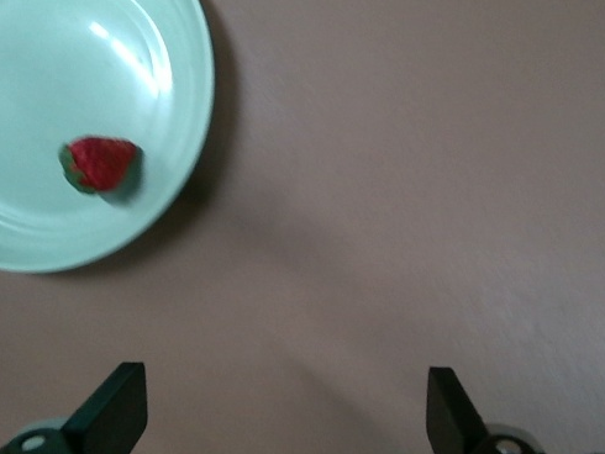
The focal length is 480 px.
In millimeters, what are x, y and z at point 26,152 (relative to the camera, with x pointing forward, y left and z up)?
(273, 156, 42)

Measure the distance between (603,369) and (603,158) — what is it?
0.111 m

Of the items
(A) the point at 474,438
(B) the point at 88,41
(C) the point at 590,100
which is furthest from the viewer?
(B) the point at 88,41

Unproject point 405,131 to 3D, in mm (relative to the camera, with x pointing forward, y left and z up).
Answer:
(253, -55, 51)

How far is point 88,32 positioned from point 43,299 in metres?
0.154

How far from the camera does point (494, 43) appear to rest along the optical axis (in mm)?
246

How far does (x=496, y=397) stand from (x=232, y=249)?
16.4cm

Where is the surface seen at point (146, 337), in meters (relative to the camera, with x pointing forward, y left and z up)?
(0.274, 0.088, -0.062)

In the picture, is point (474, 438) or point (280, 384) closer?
point (474, 438)

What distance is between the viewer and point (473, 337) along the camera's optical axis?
25.5 centimetres

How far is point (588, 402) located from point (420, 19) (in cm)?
22.3

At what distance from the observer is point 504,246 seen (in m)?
0.251

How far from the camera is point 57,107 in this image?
270mm

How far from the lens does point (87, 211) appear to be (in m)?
0.267

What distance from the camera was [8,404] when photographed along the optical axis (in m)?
0.285

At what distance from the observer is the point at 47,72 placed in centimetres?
27.0

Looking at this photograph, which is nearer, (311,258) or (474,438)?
(474,438)

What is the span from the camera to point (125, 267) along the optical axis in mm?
274

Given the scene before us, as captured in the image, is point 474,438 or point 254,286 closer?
point 474,438

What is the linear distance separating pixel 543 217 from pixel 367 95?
0.114 m

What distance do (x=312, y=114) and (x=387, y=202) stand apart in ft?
0.205

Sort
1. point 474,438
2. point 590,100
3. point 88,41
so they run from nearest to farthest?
1. point 474,438
2. point 590,100
3. point 88,41

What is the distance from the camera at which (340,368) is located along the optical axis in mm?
263
